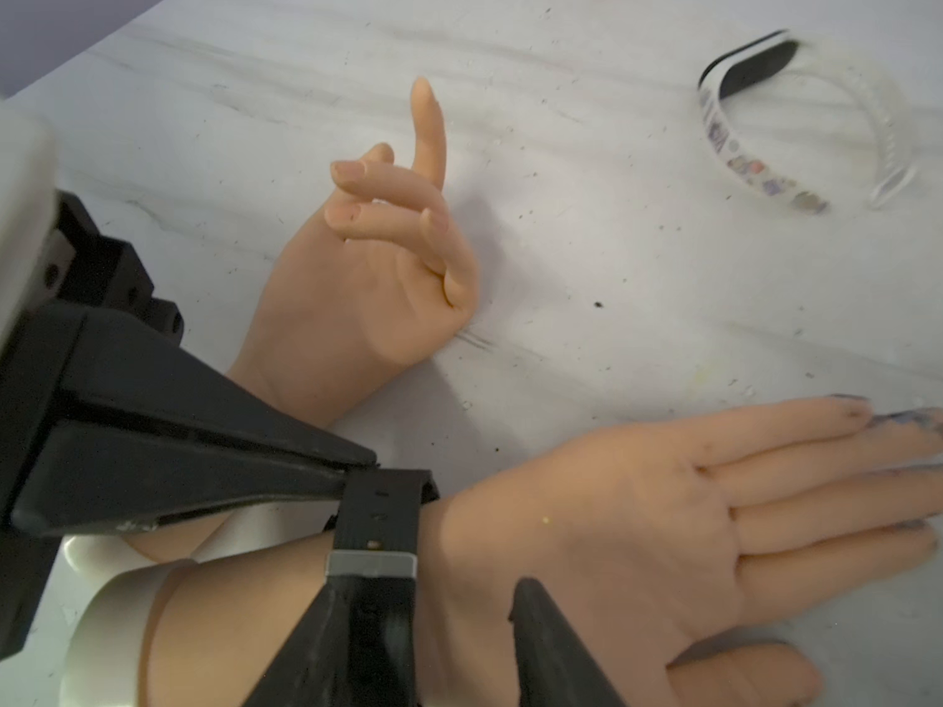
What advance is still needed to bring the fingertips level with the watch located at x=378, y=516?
Roughly 1.7cm.
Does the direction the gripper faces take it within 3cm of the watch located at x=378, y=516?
Yes.
